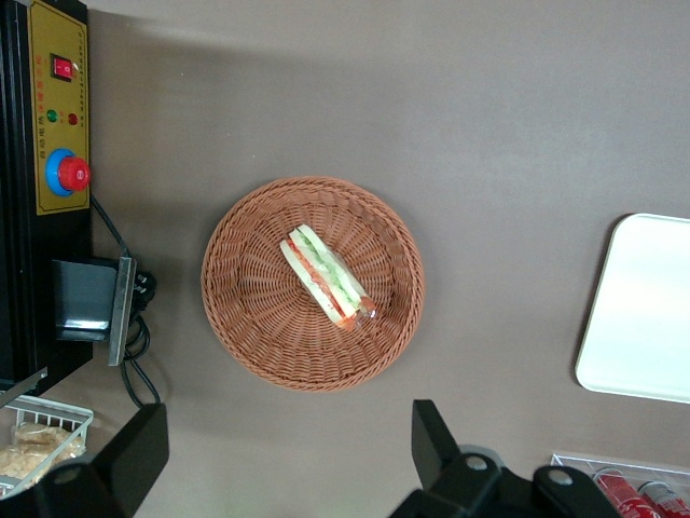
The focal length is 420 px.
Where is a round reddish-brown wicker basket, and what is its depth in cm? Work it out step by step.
Pixel: (233, 313)
Opposite edges: (201, 283), (424, 283)
Span in pixels = 424 - 201 = 223 px
True span ≈ 29.2 cm
Distance = focal length · true span / span in pixels = 420 · 29.2 / 223 = 55.0 cm
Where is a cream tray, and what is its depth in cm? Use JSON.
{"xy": [642, 313], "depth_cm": 59.0}
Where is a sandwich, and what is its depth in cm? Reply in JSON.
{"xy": [326, 275], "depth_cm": 49.7}
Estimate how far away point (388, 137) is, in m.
0.553
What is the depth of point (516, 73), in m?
0.530
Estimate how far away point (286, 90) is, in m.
0.544
